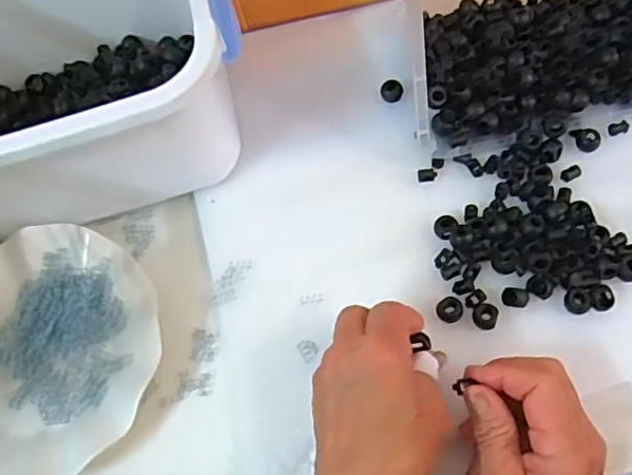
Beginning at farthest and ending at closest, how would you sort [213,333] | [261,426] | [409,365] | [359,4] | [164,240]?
[359,4] → [164,240] → [213,333] → [261,426] → [409,365]

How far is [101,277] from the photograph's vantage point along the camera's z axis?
1.478ft

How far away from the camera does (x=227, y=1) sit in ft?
1.529

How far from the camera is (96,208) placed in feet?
1.606

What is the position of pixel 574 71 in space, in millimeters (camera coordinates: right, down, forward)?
(195, -125, 453)

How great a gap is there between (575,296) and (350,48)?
290 millimetres

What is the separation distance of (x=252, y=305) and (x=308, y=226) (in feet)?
0.247

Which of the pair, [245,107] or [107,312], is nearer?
[107,312]

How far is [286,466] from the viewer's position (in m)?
0.381

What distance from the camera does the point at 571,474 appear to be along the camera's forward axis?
0.957ft

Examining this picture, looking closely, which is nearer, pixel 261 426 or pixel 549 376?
pixel 549 376

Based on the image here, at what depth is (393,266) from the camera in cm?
43.2

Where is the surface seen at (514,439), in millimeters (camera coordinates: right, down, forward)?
(110, 112, 321)

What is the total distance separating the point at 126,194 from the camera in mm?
483

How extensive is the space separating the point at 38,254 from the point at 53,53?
185 mm

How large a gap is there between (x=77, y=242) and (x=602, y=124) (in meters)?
0.405

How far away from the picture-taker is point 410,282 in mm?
421

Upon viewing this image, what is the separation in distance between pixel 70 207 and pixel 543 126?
1.179ft

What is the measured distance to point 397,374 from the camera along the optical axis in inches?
11.78

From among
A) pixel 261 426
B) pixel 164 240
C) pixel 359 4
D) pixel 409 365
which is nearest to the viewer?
pixel 409 365

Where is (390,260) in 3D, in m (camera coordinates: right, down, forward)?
(0.055, 0.017, 0.435)

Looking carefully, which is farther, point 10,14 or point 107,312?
point 10,14

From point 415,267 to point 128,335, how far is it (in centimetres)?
20.7
